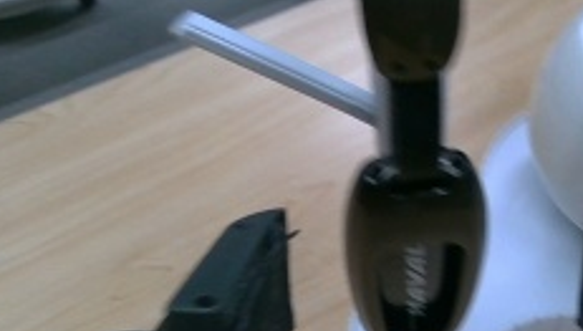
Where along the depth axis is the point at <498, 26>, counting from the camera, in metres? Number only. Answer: 0.412
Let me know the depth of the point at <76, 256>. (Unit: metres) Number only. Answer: 0.311
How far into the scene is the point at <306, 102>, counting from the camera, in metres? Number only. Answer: 0.378
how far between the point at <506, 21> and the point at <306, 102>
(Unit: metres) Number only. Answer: 0.174
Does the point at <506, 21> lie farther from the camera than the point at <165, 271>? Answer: yes
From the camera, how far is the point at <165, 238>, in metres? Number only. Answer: 0.310
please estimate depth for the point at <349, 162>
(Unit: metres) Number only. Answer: 0.330
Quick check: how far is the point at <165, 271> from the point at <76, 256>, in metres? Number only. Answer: 0.052
